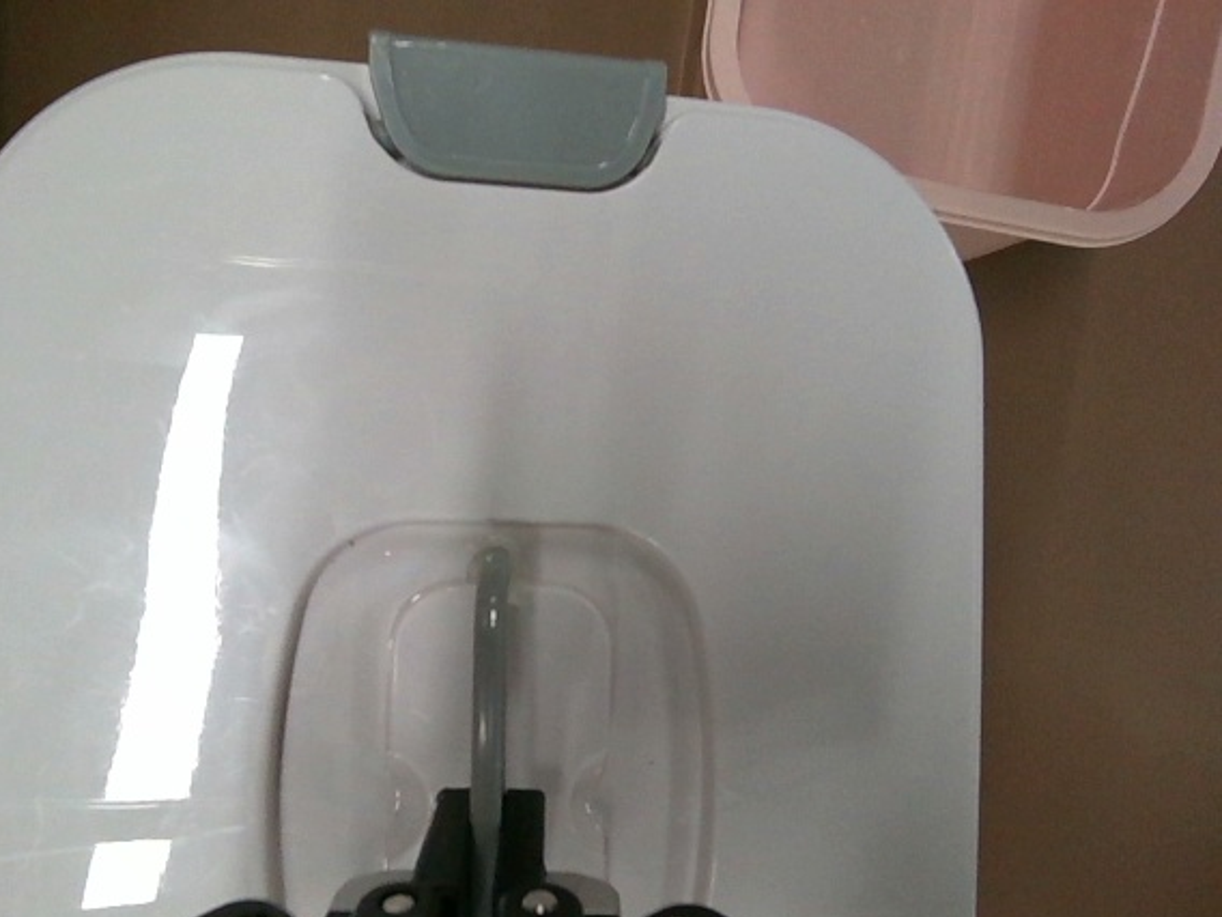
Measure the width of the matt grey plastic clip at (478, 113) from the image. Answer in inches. about 1.0 inches
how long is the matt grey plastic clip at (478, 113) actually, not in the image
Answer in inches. about 2.3 inches
